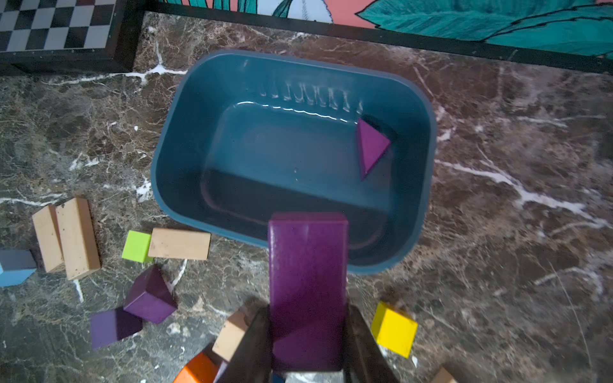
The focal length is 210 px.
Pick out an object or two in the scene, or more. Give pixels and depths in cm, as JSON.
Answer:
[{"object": "storage bin", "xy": [172, 159], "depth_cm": 21.7}, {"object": "purple brick", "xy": [308, 285], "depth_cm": 8.0}]

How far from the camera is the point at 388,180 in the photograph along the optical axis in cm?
23.6

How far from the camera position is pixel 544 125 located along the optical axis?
0.233 m

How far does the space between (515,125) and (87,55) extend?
53.7cm

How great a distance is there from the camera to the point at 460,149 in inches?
9.40

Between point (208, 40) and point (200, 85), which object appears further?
point (208, 40)

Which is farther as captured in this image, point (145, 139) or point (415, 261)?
point (145, 139)

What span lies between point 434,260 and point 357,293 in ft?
0.279

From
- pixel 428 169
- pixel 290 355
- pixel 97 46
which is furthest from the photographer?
pixel 97 46

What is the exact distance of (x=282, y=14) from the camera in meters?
0.319

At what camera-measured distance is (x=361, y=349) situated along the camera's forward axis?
68 millimetres

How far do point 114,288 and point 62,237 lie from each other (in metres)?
0.086

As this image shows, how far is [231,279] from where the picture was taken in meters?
0.243

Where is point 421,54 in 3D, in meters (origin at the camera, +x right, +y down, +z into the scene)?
(0.144, -0.162, 0.262)

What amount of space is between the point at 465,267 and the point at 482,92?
18.7 centimetres

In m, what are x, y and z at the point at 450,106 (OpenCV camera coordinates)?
(0.170, -0.098, 0.248)

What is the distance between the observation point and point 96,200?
0.280 metres

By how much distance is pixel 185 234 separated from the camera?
0.803ft
